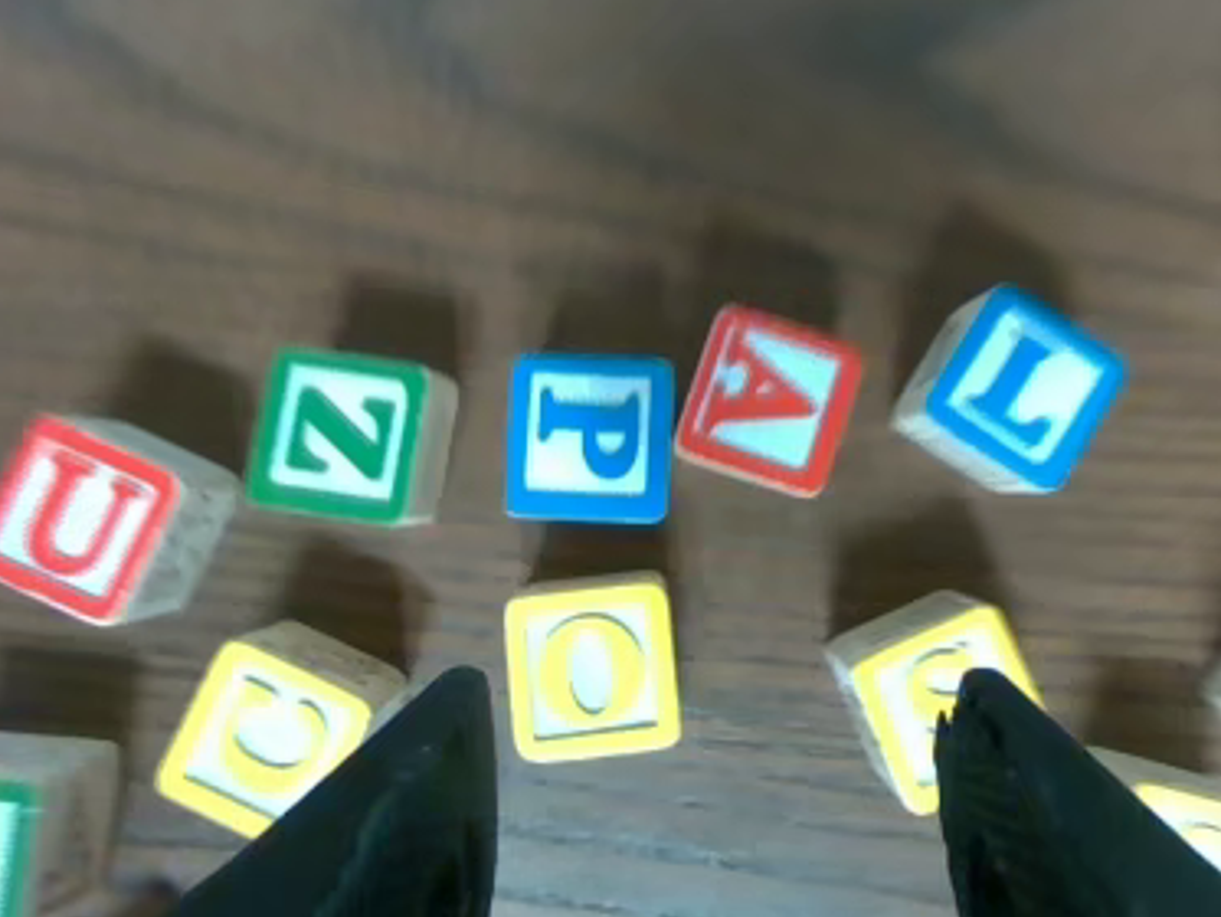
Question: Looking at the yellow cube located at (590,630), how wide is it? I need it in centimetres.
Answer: 3.0

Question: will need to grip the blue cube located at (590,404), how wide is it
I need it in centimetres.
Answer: 3.0

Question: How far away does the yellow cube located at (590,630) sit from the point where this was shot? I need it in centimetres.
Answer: 19.5

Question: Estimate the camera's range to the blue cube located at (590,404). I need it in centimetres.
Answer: 20.0

